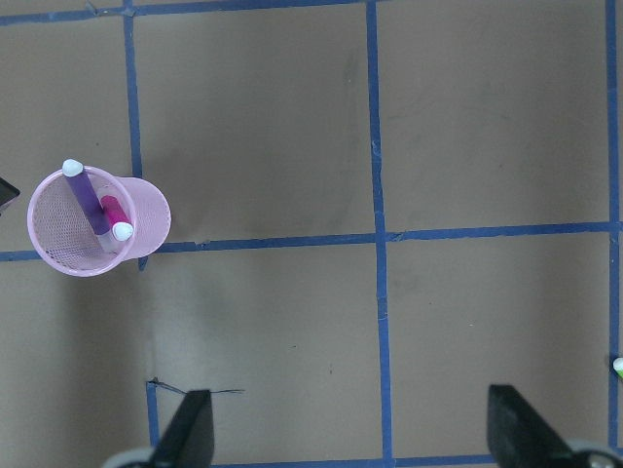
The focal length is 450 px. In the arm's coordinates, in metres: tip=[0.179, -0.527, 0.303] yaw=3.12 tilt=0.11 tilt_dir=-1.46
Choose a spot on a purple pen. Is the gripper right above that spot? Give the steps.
Purple pen: at (76, 177)
Spot straight below the gripper: (331, 289)
Error right in the picture ≈ -0.198 m
Error up in the picture ≈ 0.106 m
Picture right, in the arm's axes = (cos(yaw), sin(yaw)) = (cos(3.12), sin(3.12)) = (-1.000, 0.022)
Picture up, in the arm's axes = (-sin(yaw), cos(yaw)) = (-0.022, -1.000)
Move = error right · picture right + error up · picture up = -0.198 · (-1.000, 0.022) + 0.106 · (-0.022, -1.000) = (0.196, -0.110) m
Target = tip + move = (0.179, -0.527) + (0.196, -0.110) = (0.375, -0.637) m
Length of the move = √(0.196² + (-0.110)²) = 0.225 m
Lined up (within 0.02 m)? 0.225 ≥ 0.02, so no
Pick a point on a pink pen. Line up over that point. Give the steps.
Pink pen: at (122, 228)
Spot straight below the gripper: (331, 289)
Error right in the picture ≈ -0.162 m
Error up in the picture ≈ 0.066 m
Picture right, in the arm's axes = (cos(yaw), sin(yaw)) = (cos(3.12), sin(3.12)) = (-1.000, 0.022)
Picture up, in the arm's axes = (-sin(yaw), cos(yaw)) = (-0.022, -1.000)
Move = error right · picture right + error up · picture up = -0.162 · (-1.000, 0.022) + 0.066 · (-0.022, -1.000) = (0.161, -0.070) m
Target = tip + move = (0.179, -0.527) + (0.161, -0.070) = (0.340, -0.597) m
Length of the move = √(0.161² + (-0.070)²) = 0.176 m
Lined up already (within 0.02 m)? 0.176 ≥ 0.02, so no
